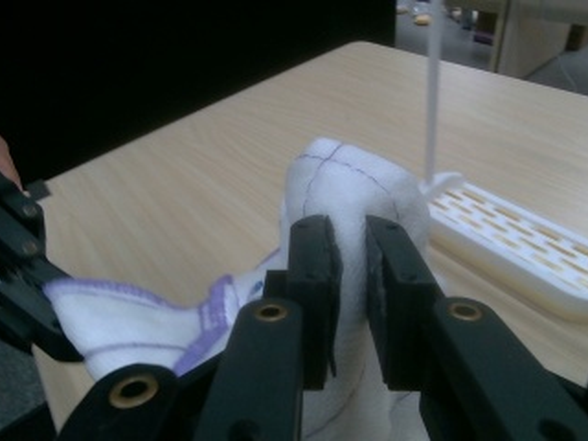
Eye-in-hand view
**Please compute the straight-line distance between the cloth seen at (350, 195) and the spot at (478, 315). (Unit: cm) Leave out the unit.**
5.9

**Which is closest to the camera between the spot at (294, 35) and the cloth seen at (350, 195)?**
cloth seen at (350, 195)

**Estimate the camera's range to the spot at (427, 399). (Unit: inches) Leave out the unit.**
2.8

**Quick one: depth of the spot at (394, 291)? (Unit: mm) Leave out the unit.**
76

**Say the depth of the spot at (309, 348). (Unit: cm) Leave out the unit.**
7.6

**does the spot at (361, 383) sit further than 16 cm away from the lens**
No

